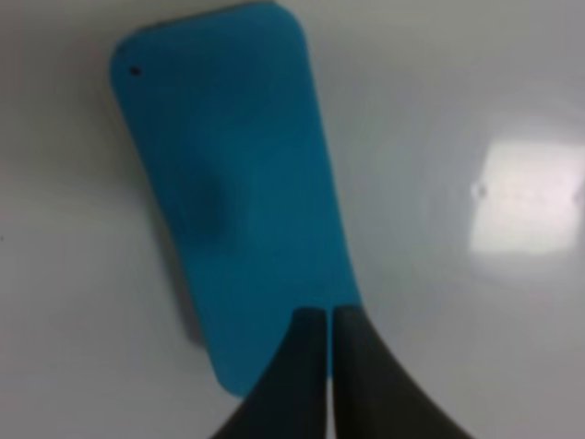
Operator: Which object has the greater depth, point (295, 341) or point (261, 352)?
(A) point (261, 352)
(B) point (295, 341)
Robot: (A)
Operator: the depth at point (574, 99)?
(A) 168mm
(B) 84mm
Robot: (A)
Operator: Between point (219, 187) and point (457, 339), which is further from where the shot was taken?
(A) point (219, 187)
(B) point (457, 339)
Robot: (B)
